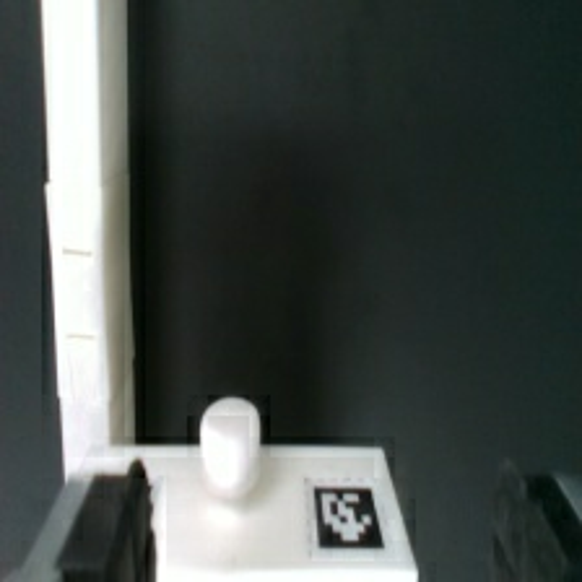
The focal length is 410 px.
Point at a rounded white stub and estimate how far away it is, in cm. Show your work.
Pixel: (232, 427)
Endpoints: (201, 448), (258, 448)
Size in the image = 258 − 201 = 57 px
Real size ≈ 1.7 cm
Depth = focal length × real size / size in the image = 410 × 1.7 / 57 = 12.2 cm
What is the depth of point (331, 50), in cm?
18.2
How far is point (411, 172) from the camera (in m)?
0.191
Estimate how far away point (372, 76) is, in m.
0.184
